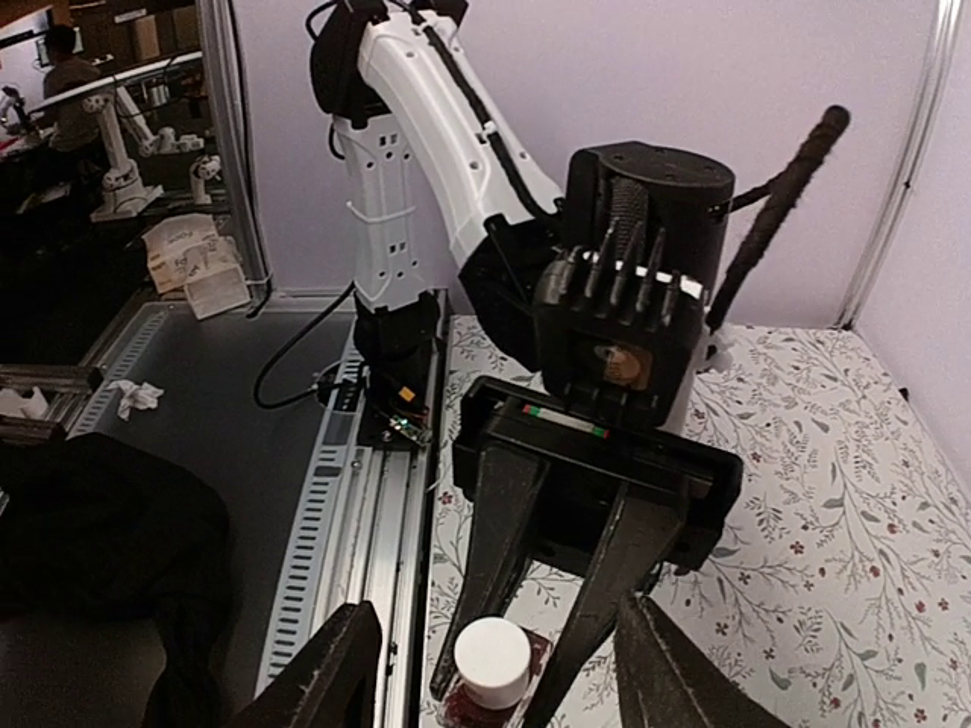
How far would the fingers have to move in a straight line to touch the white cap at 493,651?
0.6 cm.
